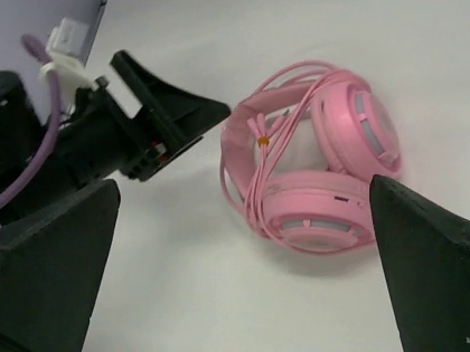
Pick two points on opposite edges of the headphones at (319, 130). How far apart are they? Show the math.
Real size ≈ 16.7 cm
Edges: (277, 242), (342, 69)
Size in pixels = √((342 − 277)² + (242 − 69)²) = 185 px
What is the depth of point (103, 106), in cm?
36.5
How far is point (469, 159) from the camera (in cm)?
38.9
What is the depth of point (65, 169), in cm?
34.0
